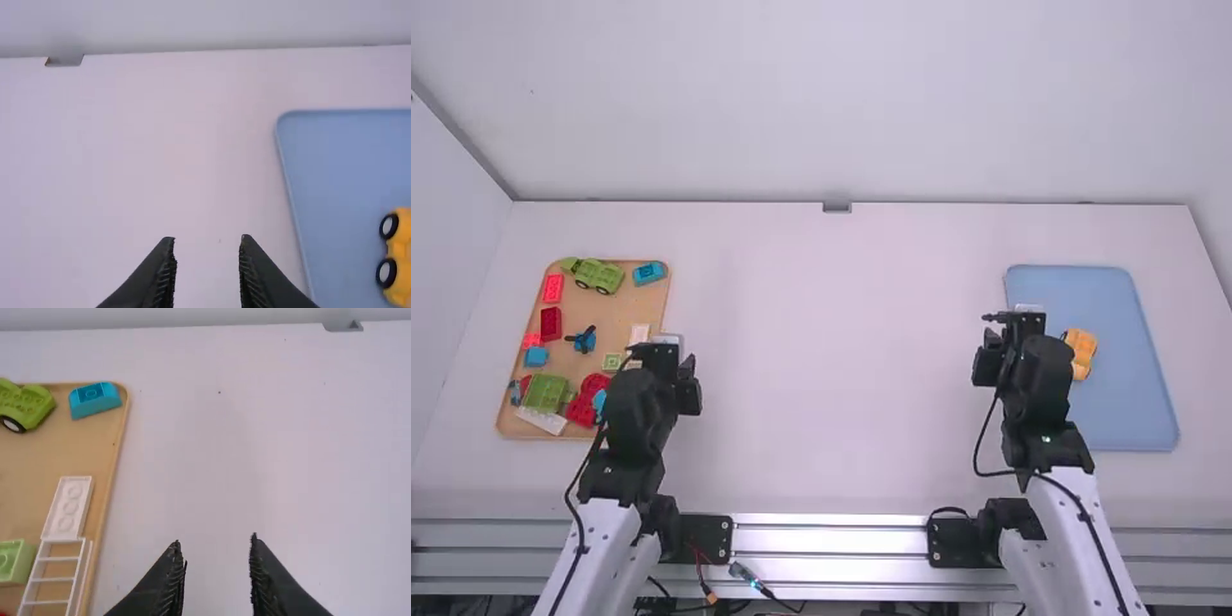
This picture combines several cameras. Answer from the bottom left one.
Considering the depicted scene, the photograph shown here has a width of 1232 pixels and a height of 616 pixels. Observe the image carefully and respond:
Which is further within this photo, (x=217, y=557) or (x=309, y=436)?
(x=309, y=436)

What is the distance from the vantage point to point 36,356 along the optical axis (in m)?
0.39

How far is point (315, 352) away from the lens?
393mm

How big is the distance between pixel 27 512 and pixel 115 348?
11.15 inches

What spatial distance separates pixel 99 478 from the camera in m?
0.27

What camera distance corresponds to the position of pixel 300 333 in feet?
1.40

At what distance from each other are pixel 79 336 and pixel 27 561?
0.38 m

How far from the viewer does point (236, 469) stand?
0.27 m

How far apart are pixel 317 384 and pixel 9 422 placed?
15.54 inches

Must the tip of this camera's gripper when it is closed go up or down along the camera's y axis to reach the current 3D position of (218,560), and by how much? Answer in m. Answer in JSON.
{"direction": "down", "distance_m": 0.050}

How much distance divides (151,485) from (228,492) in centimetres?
8.1

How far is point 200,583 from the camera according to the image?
21.2 cm

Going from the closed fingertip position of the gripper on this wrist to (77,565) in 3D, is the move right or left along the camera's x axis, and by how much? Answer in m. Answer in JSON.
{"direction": "left", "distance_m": 0.108}

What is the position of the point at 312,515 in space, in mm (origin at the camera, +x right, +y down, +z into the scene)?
(100, 50, 244)

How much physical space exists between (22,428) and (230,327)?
1.164 ft

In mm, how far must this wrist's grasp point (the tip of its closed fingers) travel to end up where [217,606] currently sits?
135

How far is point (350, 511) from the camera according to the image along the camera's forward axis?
24.6 cm

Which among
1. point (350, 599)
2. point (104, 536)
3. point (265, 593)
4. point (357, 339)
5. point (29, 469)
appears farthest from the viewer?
point (357, 339)

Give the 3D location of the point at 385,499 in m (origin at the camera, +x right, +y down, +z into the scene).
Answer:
(0.177, 0.036, 0.253)

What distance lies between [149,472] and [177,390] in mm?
134

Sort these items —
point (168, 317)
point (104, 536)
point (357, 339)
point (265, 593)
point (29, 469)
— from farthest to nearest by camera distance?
point (168, 317), point (357, 339), point (29, 469), point (104, 536), point (265, 593)

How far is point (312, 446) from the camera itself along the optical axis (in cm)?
29.1

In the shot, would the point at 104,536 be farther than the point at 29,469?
No

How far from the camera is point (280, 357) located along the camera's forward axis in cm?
38.8

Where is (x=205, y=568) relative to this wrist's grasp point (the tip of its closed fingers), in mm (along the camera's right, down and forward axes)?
(-6, 56, 124)

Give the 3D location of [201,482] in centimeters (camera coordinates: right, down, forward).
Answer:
(-1.0, 1.9, 26.5)

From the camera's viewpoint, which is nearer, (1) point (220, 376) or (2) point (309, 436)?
(2) point (309, 436)
